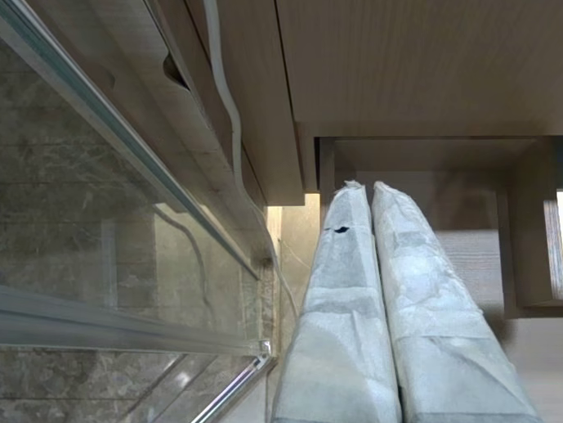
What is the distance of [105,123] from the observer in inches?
12.41

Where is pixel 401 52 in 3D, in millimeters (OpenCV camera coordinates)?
(91, -121, 405)

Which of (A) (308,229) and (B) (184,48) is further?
(A) (308,229)

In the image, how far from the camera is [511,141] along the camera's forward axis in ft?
2.071

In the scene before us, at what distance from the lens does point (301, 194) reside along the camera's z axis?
2.425ft

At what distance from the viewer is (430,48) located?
15.72 inches

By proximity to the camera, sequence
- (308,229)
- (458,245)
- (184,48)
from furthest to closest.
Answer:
(308,229) > (458,245) > (184,48)

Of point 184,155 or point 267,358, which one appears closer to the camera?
point 184,155

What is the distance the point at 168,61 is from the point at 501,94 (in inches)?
11.64

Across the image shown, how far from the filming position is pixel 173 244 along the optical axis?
0.447 meters

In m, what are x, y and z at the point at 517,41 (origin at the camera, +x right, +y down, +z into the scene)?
(0.175, -0.127, 0.387)

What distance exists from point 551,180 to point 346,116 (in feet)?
0.921

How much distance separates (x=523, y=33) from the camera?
1.239 ft

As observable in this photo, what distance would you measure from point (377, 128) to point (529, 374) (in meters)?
0.385

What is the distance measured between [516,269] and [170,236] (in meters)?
0.482

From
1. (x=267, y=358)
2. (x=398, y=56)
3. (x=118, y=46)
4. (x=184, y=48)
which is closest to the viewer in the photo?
(x=118, y=46)

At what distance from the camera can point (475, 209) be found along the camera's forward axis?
72.5 cm

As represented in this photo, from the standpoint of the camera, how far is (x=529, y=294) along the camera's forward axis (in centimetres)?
64.4

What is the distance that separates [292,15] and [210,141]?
0.131m

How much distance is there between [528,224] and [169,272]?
458 millimetres

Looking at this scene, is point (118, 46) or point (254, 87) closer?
point (118, 46)

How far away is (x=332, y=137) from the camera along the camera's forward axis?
2.086 ft

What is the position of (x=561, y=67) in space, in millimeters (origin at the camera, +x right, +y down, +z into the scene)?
(228, -117, 421)
